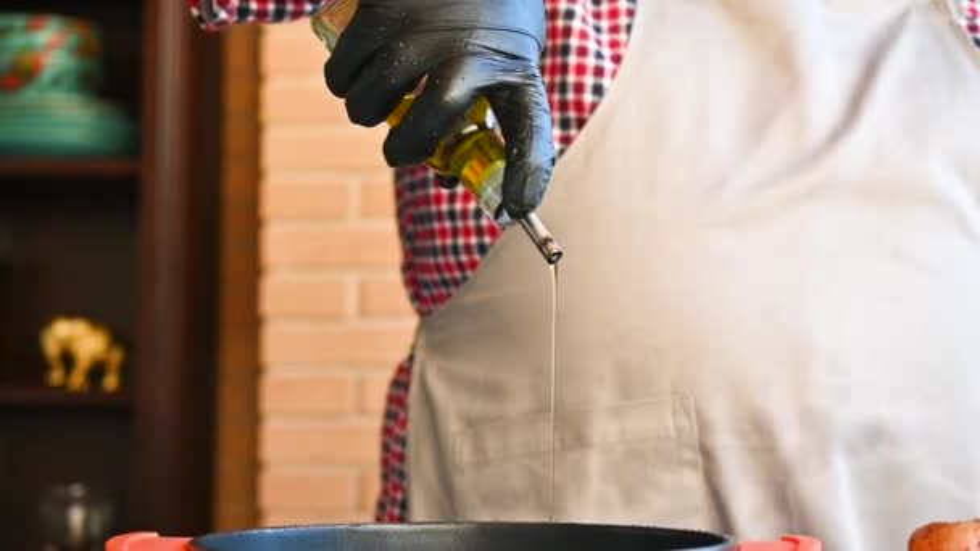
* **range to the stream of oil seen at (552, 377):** 5.5 ft
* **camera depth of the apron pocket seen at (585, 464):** 5.4 ft
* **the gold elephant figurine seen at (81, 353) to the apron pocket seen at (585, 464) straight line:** 4.4 ft
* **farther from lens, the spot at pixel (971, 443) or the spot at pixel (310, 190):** the spot at pixel (310, 190)
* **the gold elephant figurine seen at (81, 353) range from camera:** 9.3 ft
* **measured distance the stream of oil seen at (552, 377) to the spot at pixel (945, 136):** 1.1 ft
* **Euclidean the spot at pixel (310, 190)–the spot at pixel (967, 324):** 4.2 ft
